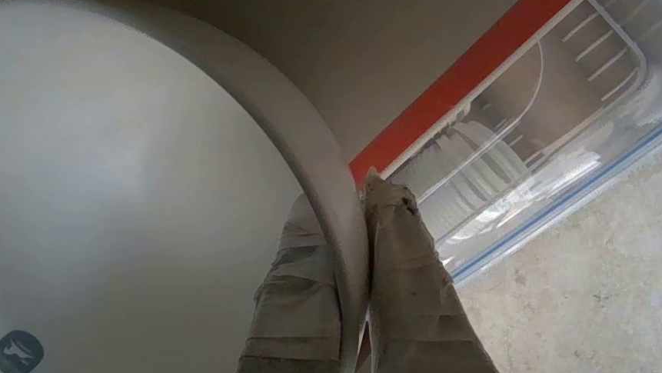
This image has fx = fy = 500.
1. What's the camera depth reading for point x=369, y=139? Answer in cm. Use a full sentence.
The distance from the camera to point x=369, y=139 is 15.8 cm.
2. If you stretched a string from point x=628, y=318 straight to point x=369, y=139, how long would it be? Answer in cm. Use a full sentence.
A string stretched from point x=628, y=318 to point x=369, y=139 would measure 56.7 cm.
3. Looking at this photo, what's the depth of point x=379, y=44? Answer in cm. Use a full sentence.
In camera coordinates, point x=379, y=44 has a depth of 14.7 cm.
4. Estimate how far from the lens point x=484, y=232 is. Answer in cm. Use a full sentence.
The camera sees point x=484, y=232 at a depth of 33.6 cm.
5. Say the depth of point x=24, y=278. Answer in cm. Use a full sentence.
In this image, the depth of point x=24, y=278 is roughly 15.0 cm.
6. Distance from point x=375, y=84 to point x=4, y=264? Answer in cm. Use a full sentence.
The estimated distance from point x=375, y=84 to point x=4, y=264 is 12.7 cm.
